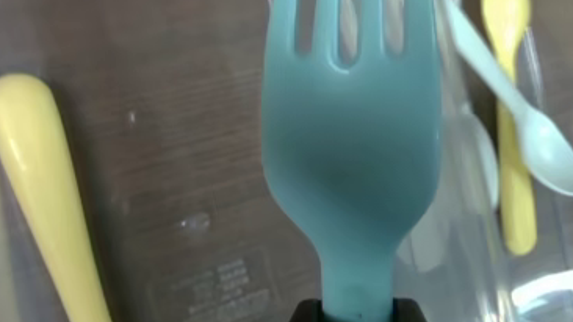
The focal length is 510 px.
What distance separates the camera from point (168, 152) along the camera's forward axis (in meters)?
0.22

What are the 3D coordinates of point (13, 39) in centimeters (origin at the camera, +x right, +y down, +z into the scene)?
(-10.0, -4.5, 20.2)

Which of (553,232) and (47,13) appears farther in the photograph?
(553,232)

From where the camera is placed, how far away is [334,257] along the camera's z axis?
0.08 m

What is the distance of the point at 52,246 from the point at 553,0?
0.27m

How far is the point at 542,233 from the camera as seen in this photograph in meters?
0.27

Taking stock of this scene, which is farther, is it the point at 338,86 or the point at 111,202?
the point at 111,202

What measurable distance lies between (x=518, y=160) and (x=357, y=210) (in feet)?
0.65

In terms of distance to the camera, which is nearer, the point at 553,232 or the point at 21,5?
the point at 21,5

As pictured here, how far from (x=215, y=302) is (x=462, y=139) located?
5.50 inches

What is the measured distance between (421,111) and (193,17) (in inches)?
6.28

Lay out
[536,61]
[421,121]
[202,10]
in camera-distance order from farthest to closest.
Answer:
[536,61] → [202,10] → [421,121]

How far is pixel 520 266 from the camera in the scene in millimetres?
261

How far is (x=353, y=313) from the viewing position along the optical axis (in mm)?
83

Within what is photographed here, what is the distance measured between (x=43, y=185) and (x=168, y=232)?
1.91 inches

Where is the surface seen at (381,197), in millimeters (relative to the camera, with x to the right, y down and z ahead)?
(15, 6, 80)

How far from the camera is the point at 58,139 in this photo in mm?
198

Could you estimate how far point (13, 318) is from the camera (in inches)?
8.00

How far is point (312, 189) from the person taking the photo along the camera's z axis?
0.267 feet

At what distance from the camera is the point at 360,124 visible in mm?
81

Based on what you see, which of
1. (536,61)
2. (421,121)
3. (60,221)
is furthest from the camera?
(536,61)

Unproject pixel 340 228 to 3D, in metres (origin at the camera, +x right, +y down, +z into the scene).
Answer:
(0.009, 0.011, 0.081)

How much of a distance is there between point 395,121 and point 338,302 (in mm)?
31
